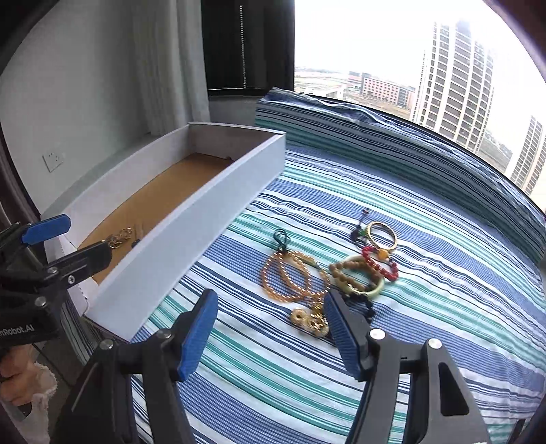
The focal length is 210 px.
Q1. I'm trying to tell which is farther from the camera, the point at (195, 126) or the point at (243, 172).
A1. the point at (195, 126)

Q2. Say the depth of the point at (441, 291).
A2. 26.6 cm

Q3. The point at (318, 407) nearer to the lens than the point at (276, 68)? (Y/N)
A3. Y

Q4. Along the viewing direction, how far away is the point at (116, 207)?
A4. 41.1 cm

Q5. Guess how far the point at (304, 73) is from the lens.
A5. 58.8 cm

Q6. What's the as-the-crow-flies distance from the point at (304, 73) to the point at (276, 68)?
A6. 10.6 cm

